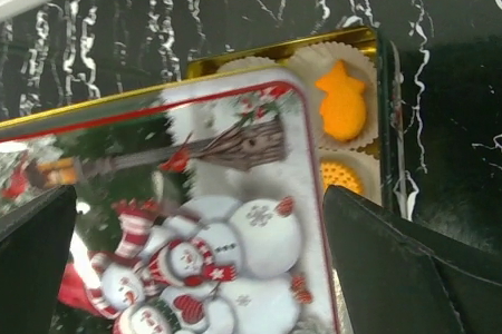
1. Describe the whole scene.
A rectangular tin with a gold rim sits on a dark surface with white streaks, and its lid, decorated with snowmen in red and white scarves and hats, lies tilted over it. Part of the tin is uncovered, showing orange items in pale paper cups. Two dark gripper fingers reach in from the lower left and right.
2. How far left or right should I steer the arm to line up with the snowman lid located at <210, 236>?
Right: 0.5 centimeters.
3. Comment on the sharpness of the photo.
The photo is somewhat soft and grainy, with little fine detail.
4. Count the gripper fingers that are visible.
Two gripper fingers are visible.
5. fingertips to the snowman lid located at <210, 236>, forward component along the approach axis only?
1.4 centimeters.
